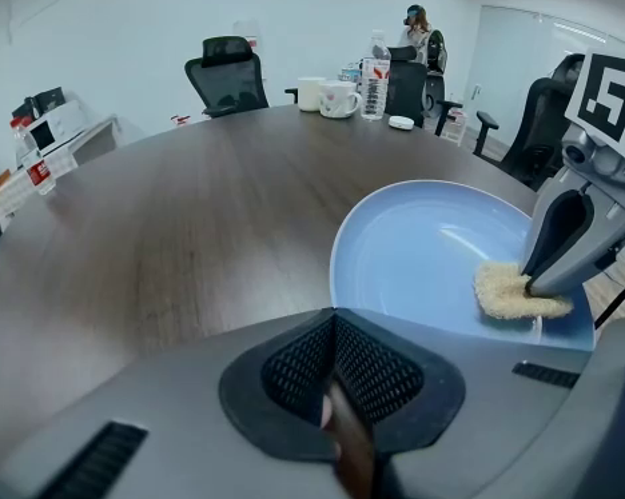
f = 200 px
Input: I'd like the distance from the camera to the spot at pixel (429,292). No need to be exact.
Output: The spot at pixel (429,292) appears at a camera distance of 0.15 m.
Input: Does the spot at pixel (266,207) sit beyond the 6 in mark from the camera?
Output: yep
